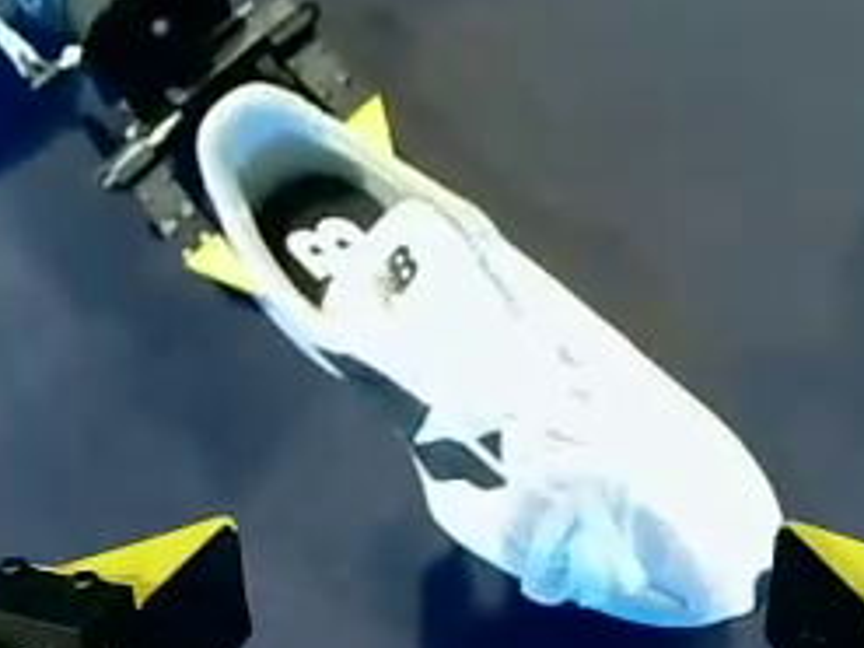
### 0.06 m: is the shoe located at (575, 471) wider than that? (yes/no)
Yes

